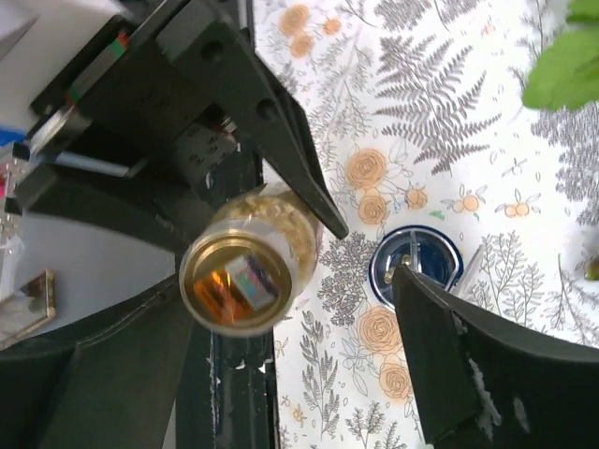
tool tip to the green leaf near <564, 77>: 273 millimeters
fingertip-to-bottle near <253, 261> distance: 32 millimeters
fingertips to the floral cloth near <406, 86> along approach axis: 242 millimeters
L/R offset from the fingertips to the floral cloth: Right 100 millimeters
